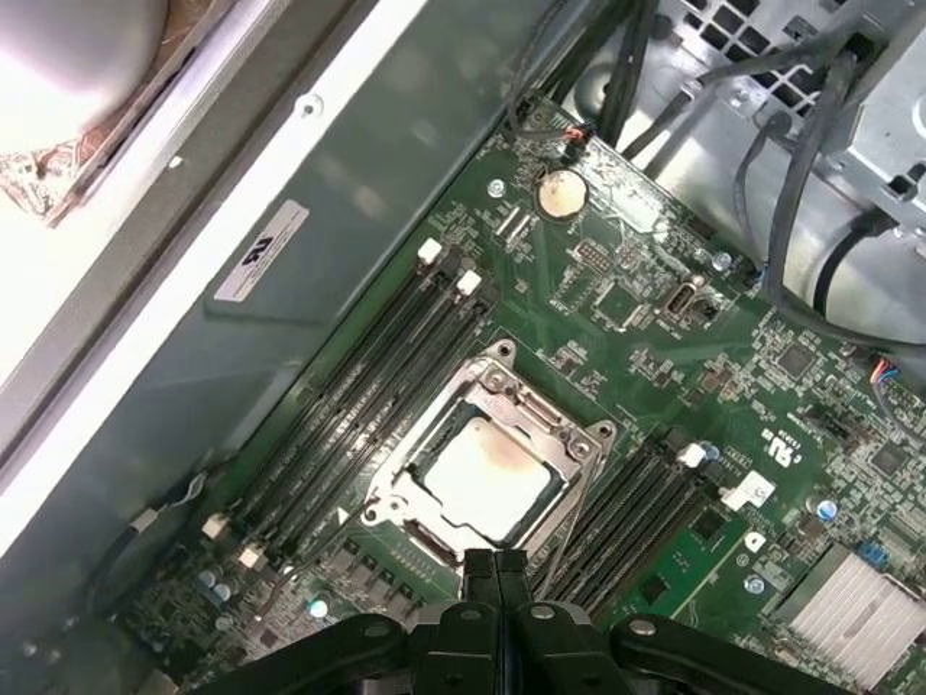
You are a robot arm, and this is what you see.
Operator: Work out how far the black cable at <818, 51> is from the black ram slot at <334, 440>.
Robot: It comes to 24.1 cm.
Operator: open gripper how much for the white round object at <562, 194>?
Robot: It's about 2.1 cm across.
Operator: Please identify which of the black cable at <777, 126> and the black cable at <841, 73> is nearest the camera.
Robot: The black cable at <841, 73> is nearer.
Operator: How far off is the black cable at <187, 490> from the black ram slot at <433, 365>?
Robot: Estimated: 11.3 cm.
